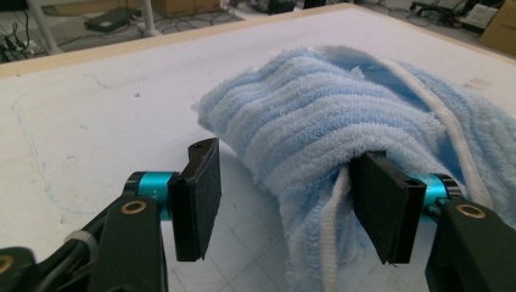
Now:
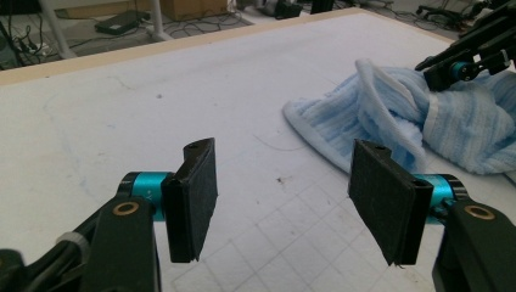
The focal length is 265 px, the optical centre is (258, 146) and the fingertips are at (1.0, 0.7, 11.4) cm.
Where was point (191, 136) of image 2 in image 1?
[169, 137]
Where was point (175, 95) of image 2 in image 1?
[154, 94]
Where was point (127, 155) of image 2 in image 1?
[98, 158]
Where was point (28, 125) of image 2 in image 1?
out of view
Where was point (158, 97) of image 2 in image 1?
[136, 96]
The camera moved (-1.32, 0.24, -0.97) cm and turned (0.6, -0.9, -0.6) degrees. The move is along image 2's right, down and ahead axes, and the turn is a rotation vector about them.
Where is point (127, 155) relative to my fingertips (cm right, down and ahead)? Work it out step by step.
Same point in image 1: (98, 158)
Lens distortion: small
With the camera's turn undone = (98, 158) rotated by (-0.6, 0.9, 0.6) degrees = (103, 159)
Disparity in x = 103 - 127 = -24 px
Pixels from centre = 103 - 258 = -155 px
Depth = (focal length · move right - pixels from centre · move ahead) / disparity = (265 · (-1.32) - (-155) · (-0.97)) / (-24) = (-349.8 - 150.35) / (-24) = -500.15 / (-24) = 20.8 cm
Right of the camera = (x - centre x) · depth / focal length = (127 - 258) · 20.8 / 265 = -10.3 cm
Down from the camera = (y - centre y) · depth / focal length = (155 - 146) · 20.8 / 265 = 0.7 cm
From the fingertips = (right, down, depth) - fingertips = (-10.3, 0.7, 20.8) - (1.0, 0.7, 11.4) = (-11.3, 0.0, 9.4) cm
Between the fingers? no
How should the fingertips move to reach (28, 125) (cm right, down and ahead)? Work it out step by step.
Same point in image 1: out of view, so can't triangulate
Depth ≈ 22.2 cm
Right of the camera ≈ -19.5 cm
Down from the camera ≈ -1.7 cm
From the fingertips = (right, down, depth) - fingertips = (-19.5, -1.7, 22.2) - (1.0, 0.7, 11.4) = (-20.5, -2.4, 10.8) cm
Between the fingers? no
